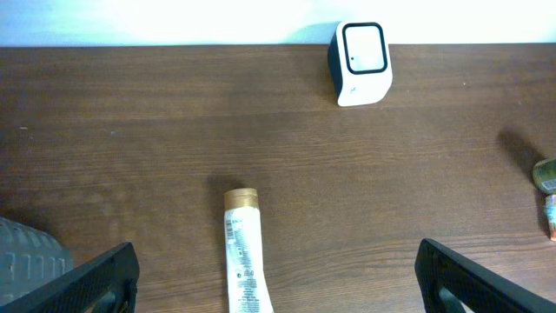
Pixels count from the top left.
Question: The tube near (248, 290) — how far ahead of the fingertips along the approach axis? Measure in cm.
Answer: 17 cm

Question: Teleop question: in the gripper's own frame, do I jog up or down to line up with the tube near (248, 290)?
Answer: down

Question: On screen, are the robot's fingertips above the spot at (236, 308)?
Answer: yes

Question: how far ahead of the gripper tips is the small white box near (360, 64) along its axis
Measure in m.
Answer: 0.41 m

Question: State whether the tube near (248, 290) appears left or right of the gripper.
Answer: left

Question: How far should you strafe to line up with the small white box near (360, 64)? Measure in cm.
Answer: right by 13 cm

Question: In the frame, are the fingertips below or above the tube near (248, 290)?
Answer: above

